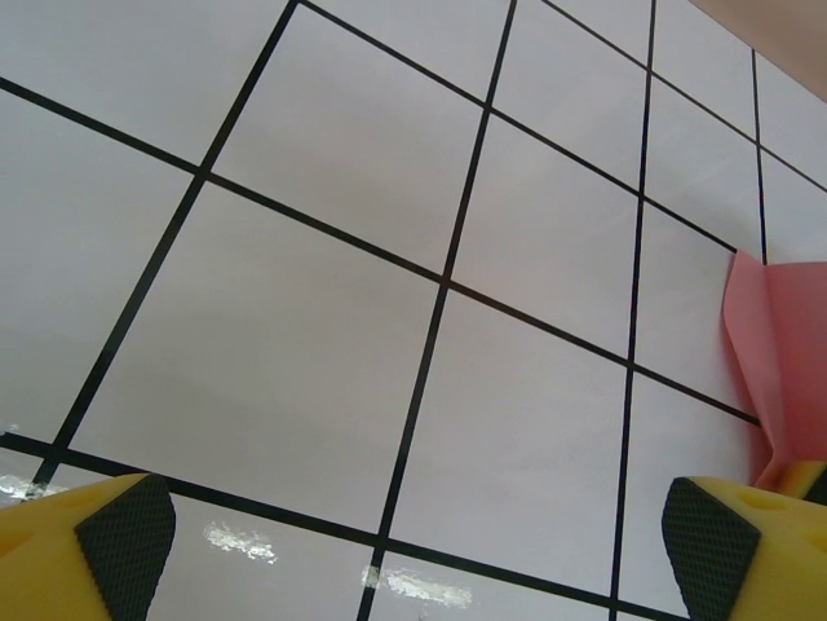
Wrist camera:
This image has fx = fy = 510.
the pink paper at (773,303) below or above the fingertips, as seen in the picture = above
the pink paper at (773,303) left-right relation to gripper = right
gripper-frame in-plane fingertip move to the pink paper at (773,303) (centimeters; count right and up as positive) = [21, -5]
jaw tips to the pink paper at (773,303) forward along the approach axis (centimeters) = 20
